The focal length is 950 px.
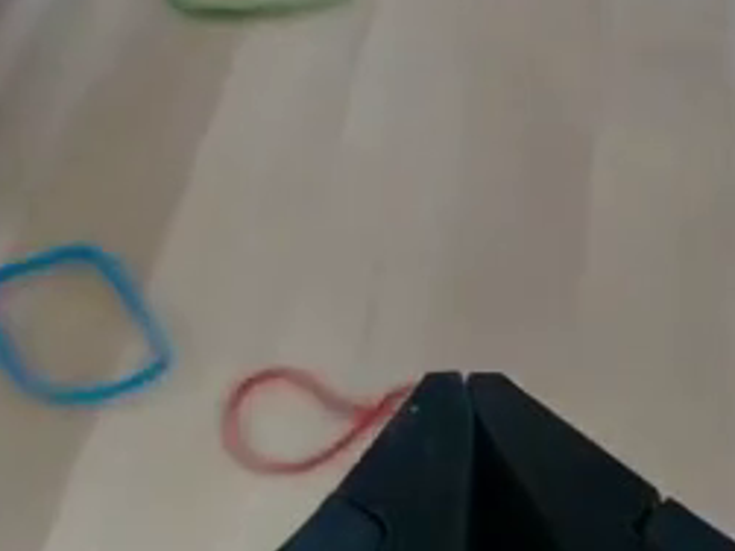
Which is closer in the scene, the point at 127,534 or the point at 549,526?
the point at 549,526

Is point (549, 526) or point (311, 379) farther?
point (311, 379)

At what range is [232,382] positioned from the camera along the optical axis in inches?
11.65

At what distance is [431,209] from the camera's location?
0.330m

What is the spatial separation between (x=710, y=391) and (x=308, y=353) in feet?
0.414

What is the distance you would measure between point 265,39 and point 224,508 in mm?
184

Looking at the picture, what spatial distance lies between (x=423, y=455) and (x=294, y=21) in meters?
0.314

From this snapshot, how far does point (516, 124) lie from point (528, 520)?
28.7 centimetres

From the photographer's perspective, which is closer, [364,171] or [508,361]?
[508,361]

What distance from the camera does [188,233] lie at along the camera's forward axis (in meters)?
0.322

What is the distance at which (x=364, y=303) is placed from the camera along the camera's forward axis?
12.26 inches

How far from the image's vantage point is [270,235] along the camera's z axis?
0.323 m

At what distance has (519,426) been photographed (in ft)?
0.296

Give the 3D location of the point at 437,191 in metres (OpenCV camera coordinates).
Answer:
(0.024, -0.029, 0.334)

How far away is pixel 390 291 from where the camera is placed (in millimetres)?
314

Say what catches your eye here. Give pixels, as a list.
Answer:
- red band (300, 417)

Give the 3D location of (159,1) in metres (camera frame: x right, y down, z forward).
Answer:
(-0.084, -0.110, 0.375)

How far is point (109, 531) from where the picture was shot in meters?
0.271
